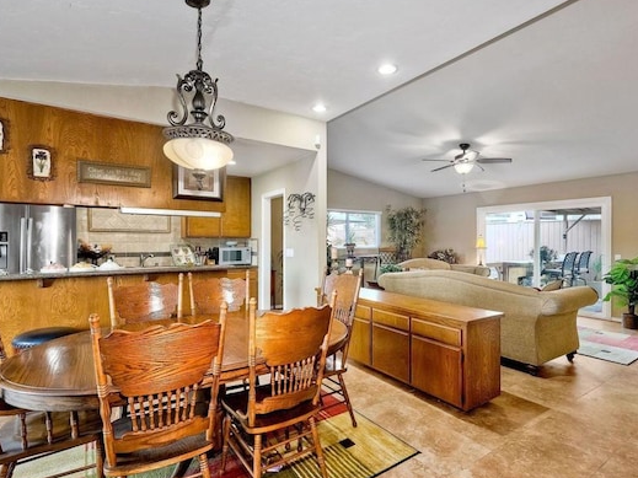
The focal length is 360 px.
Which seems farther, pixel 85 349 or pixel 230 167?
pixel 230 167

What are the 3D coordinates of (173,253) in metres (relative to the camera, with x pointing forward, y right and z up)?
(5.24, -2.03, -0.21)

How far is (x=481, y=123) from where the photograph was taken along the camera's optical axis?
4.74m

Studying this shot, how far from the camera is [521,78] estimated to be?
3603 millimetres

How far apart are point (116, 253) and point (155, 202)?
72.4 inches

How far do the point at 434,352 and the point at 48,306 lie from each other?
3.23 m

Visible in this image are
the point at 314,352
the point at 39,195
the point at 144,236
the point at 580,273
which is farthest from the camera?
the point at 580,273

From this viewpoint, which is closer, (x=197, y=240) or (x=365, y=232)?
(x=197, y=240)

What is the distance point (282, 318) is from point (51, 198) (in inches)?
114

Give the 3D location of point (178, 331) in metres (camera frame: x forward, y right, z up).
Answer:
(1.42, -0.53, -0.35)

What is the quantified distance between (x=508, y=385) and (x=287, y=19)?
11.6 ft

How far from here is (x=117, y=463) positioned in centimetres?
150

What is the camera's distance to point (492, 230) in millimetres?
8106

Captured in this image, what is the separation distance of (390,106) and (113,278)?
149 inches

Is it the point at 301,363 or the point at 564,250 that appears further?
the point at 564,250

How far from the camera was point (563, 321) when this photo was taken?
3523 mm

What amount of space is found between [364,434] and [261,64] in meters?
2.97

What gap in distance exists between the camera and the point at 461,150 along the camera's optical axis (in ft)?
19.1

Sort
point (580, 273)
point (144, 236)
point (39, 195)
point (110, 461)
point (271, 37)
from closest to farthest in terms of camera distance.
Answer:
point (110, 461)
point (271, 37)
point (39, 195)
point (144, 236)
point (580, 273)

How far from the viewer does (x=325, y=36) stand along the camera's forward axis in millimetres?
2545

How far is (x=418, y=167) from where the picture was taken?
23.5 feet

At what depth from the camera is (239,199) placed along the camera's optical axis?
6.66 m

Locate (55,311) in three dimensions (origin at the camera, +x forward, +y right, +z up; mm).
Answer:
(3179, -2196, -612)
